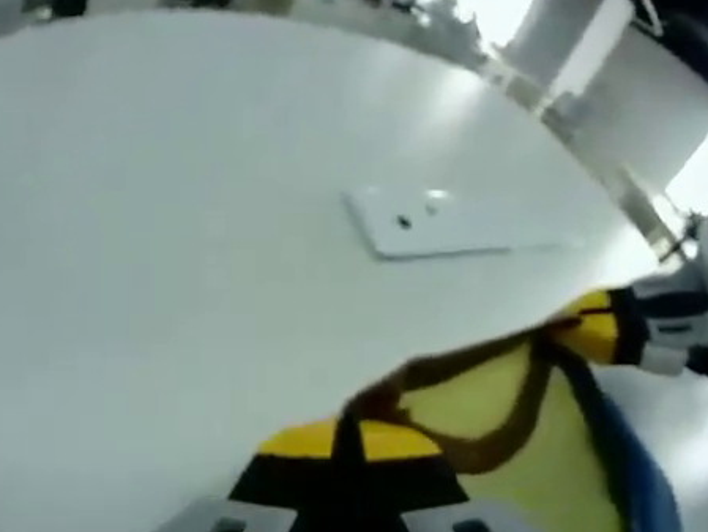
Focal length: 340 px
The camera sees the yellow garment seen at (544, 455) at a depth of 14.3 centimetres.
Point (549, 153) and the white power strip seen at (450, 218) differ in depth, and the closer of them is the white power strip seen at (450, 218).
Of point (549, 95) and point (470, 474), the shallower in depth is point (470, 474).
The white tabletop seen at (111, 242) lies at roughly 13.1 centimetres from the camera.
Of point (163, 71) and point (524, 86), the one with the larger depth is point (524, 86).
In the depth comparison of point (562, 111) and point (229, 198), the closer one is point (229, 198).
